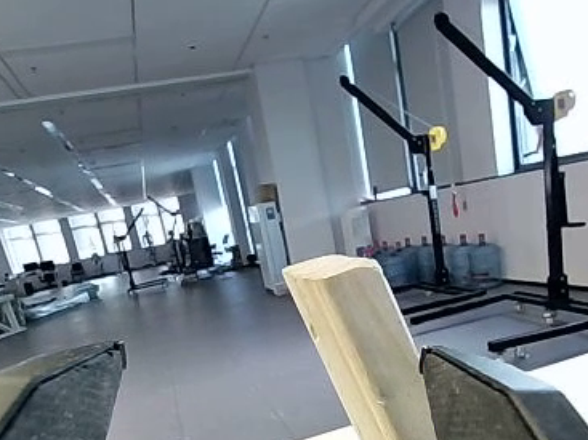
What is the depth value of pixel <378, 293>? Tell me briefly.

Along the camera's viewing axis, pixel <378, 293> is 0.130 m out.

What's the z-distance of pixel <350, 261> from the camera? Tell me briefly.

Along the camera's viewing axis, pixel <350, 261> is 0.137 m out.

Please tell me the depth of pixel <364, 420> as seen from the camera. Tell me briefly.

Along the camera's viewing axis, pixel <364, 420> is 0.141 m out.

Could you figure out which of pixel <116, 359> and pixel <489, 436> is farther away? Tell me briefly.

As for pixel <116, 359> and pixel <489, 436>, the farther away is pixel <116, 359>.

